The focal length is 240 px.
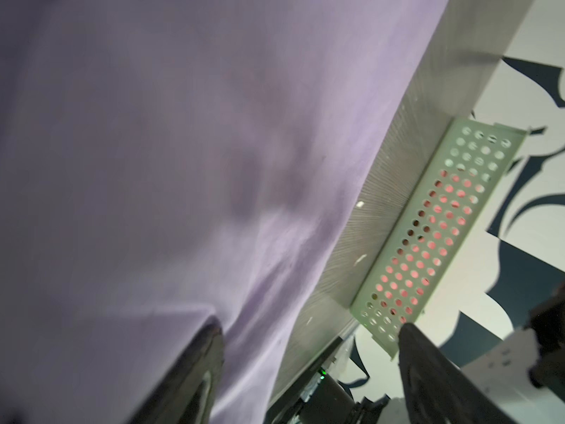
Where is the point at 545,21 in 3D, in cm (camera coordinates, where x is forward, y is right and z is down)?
(40.5, 52.6, -35.7)

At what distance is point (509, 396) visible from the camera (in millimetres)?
156

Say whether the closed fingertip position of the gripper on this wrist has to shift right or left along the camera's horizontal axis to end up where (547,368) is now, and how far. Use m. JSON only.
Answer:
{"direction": "right", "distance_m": 0.160}

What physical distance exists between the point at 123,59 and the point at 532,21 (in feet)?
2.418

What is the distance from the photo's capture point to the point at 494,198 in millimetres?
448

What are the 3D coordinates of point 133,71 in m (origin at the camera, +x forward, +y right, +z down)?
(0.044, -0.026, -0.023)

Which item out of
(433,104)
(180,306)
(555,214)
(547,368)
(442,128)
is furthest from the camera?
(555,214)

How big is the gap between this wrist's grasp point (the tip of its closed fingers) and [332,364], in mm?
349

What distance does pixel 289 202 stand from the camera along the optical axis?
0.102 metres

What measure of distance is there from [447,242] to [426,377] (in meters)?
0.282

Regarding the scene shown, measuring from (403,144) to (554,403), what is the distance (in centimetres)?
18.9

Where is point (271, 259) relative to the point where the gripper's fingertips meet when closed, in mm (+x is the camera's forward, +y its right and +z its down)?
(19, -14, -27)

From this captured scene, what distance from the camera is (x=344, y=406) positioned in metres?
0.298

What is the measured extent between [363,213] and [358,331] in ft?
1.658

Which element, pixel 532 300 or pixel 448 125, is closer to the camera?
pixel 448 125

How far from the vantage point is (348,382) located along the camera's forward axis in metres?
0.603

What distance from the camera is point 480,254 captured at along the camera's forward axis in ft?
1.502

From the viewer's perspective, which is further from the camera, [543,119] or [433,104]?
[543,119]

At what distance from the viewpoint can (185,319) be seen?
0.088 metres

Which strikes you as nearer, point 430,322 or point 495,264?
point 495,264

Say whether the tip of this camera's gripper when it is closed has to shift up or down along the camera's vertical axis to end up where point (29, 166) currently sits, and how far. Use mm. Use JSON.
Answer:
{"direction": "up", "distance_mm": 54}

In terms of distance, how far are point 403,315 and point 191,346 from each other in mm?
317

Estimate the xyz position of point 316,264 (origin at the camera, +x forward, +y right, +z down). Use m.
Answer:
(0.149, 0.022, 0.031)

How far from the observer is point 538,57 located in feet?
1.349

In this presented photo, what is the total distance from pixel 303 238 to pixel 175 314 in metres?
0.067

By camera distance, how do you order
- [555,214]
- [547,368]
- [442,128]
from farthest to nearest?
[555,214]
[442,128]
[547,368]

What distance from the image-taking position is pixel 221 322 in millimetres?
105
